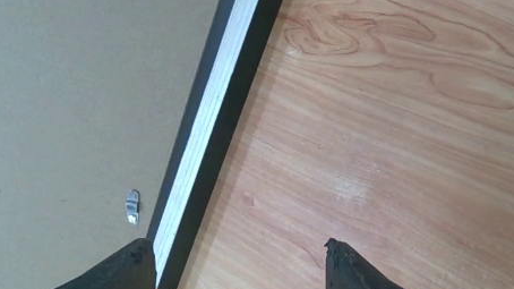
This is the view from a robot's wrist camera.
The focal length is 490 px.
The lateral correction needed for the brown backing board located at (2, 44) is to the left.
The along-axis distance from the fingertips to the brown backing board located at (2, 44) works out to 186 mm.
